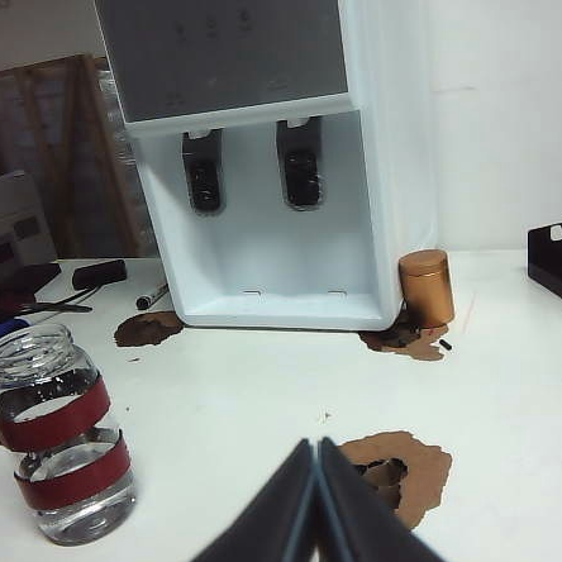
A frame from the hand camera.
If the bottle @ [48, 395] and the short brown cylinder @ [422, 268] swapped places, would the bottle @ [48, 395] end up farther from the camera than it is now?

Yes.

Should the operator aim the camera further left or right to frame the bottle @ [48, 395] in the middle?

Left.

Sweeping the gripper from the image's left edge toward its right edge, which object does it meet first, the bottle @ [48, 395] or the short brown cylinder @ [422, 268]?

The bottle.

